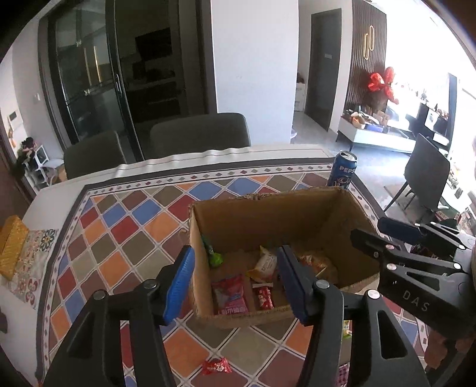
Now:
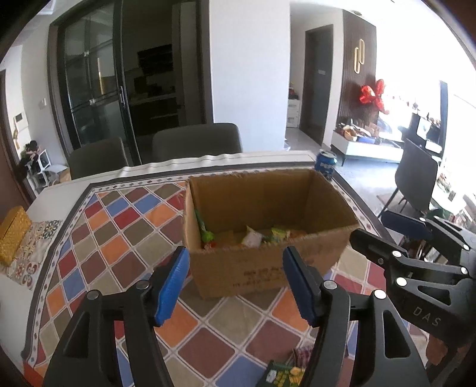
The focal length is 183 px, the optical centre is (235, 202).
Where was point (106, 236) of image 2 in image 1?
[104, 252]
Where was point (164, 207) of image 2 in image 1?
[164, 217]
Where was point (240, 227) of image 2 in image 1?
[252, 247]
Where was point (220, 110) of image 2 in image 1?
[223, 96]
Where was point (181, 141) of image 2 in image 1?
[182, 134]
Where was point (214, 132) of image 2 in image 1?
[219, 122]
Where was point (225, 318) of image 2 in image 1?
[238, 349]
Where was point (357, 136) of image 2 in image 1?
[365, 124]
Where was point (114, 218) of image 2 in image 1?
[111, 229]
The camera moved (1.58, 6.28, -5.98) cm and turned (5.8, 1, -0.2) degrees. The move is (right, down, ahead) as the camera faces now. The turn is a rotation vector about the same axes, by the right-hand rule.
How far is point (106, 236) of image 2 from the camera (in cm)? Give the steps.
In image 1: (104, 252)
Lens distortion: too large to triangulate
Depth by eye ≈ 38.3 cm
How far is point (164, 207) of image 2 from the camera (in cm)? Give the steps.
In image 1: (164, 217)
Lens distortion: small
Corrected for the turn = (164, 217) rotated by (-5.8, -1, 0.2) degrees = (159, 236)
Parallax in y = 236 - 207 = 29 px
Pixels from centre = 236 - 202 = 34 px
Depth = (focal length × move down - pixels from centre × move ahead) / parallax = (183 × 6.28 - 34 × (-5.98)) / 29 = (1149.24 - (-203.32)) / 29 = 1352.56 / 29 = 46.6 cm
